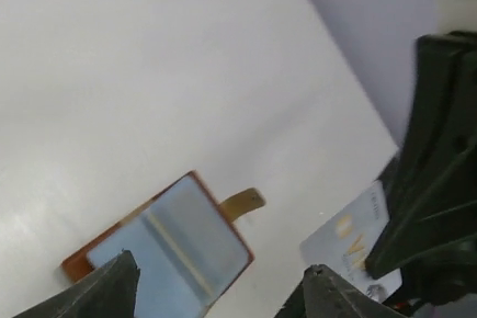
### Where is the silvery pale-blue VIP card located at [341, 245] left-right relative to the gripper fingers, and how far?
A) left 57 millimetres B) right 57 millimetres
B

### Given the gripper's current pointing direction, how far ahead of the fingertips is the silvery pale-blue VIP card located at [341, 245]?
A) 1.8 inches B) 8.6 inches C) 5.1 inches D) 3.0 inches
A

